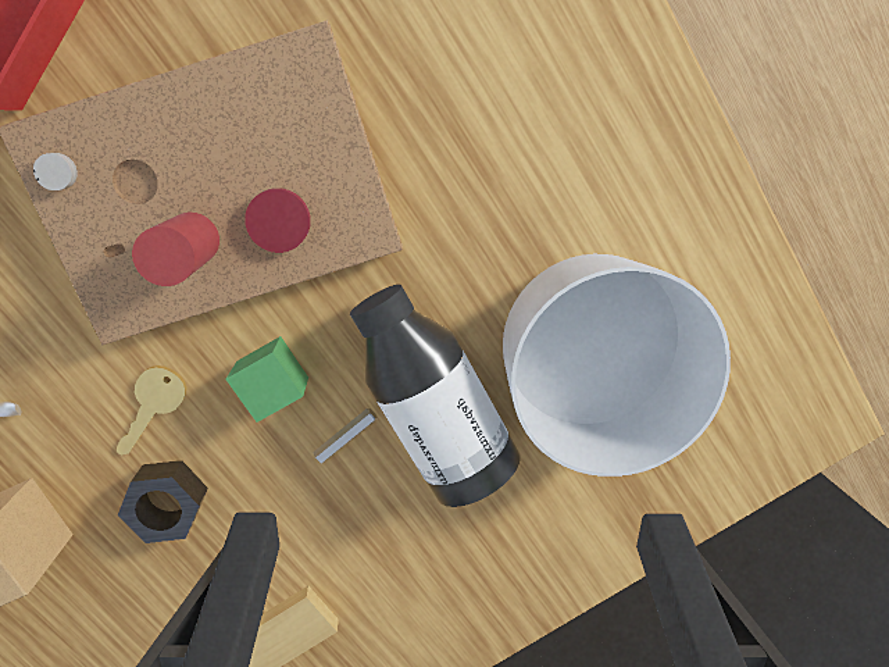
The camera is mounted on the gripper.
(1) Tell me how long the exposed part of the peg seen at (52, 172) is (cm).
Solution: 0.6 centimeters
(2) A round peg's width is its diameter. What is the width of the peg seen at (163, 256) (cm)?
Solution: 2.6 centimeters
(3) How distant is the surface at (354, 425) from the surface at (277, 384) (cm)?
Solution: 5.4 centimeters
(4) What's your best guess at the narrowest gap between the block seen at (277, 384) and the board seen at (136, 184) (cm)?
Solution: 2.8 centimeters
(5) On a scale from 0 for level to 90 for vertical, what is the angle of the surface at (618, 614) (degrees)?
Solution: 90°
